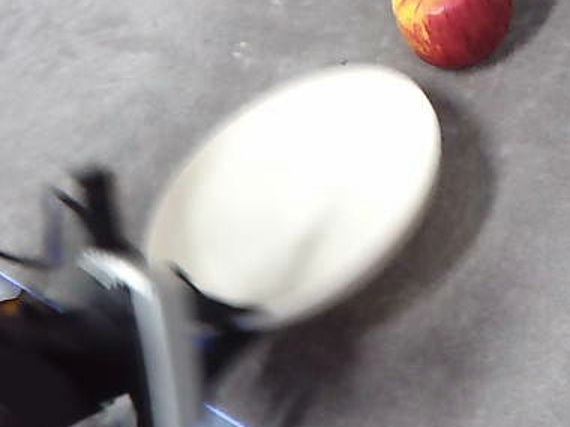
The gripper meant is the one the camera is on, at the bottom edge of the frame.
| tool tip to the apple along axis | 0.309 meters |
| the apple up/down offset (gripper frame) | up by 0.087 meters |
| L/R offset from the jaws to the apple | right by 0.047 meters |
